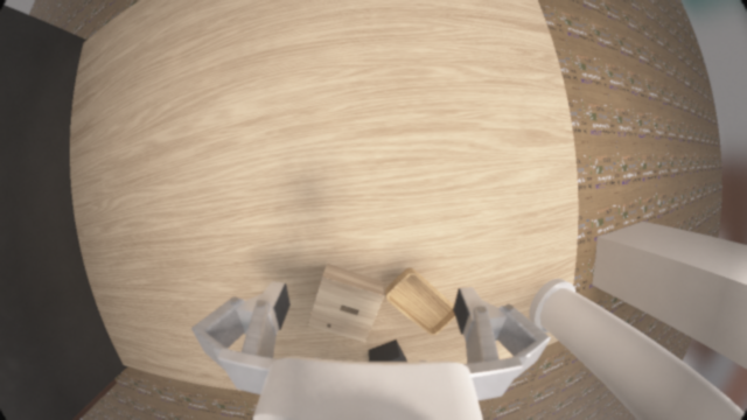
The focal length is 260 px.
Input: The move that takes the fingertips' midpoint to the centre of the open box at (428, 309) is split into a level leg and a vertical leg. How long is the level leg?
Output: 0.117 m
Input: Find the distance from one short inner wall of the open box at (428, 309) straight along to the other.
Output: 0.088 m
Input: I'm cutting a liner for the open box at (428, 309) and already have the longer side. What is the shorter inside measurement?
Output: 0.043 m
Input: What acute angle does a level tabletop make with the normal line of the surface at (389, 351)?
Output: 0°
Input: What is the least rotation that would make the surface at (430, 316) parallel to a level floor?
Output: 0°
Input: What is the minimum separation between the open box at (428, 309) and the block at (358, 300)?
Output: 0.009 m
